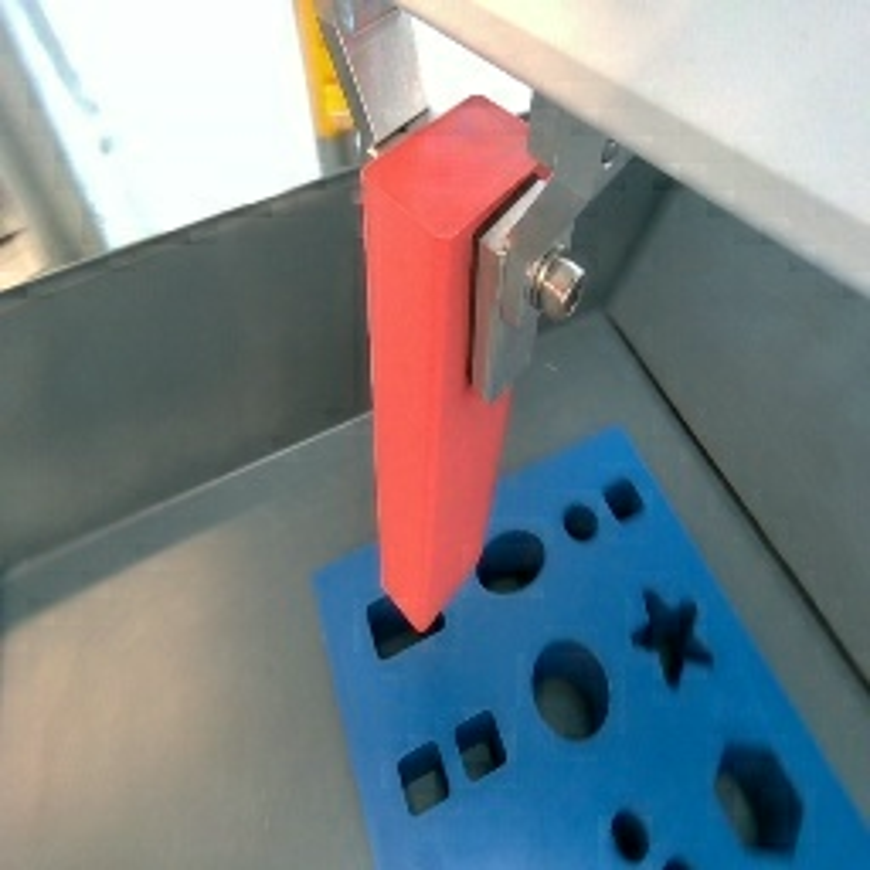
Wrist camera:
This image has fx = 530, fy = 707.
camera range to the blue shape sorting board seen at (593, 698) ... 13 inches
